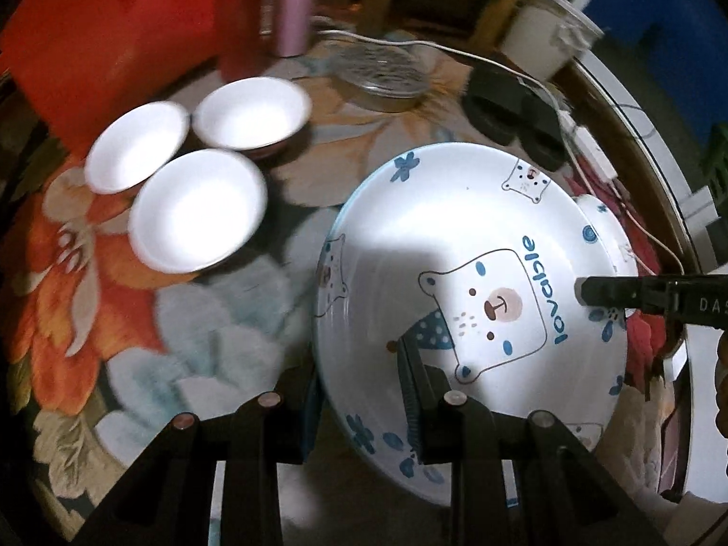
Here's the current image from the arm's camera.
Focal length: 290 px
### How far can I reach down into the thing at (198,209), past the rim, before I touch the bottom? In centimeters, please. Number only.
3

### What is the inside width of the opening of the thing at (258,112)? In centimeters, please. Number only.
10

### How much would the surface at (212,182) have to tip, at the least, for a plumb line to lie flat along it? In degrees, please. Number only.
41

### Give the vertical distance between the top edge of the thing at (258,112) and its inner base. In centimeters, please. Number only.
4

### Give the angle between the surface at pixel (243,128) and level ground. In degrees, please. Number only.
22

